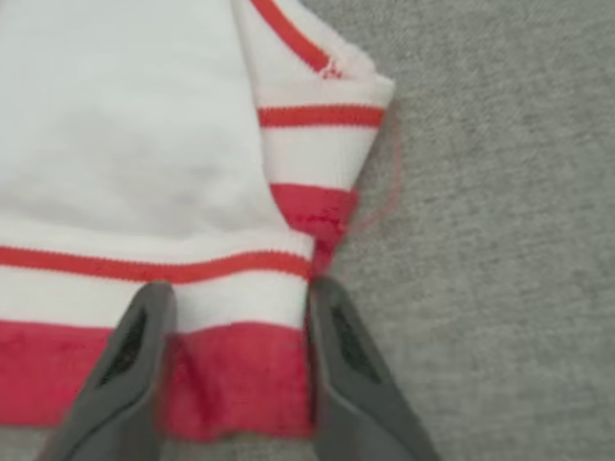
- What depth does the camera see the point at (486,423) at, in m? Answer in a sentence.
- Measured from the camera, the point at (486,423) is 0.087 meters away.
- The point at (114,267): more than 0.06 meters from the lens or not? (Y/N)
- Y
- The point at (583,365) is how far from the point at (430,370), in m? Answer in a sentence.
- A straight line from the point at (430,370) to the point at (583,365) would be 0.020 meters long.
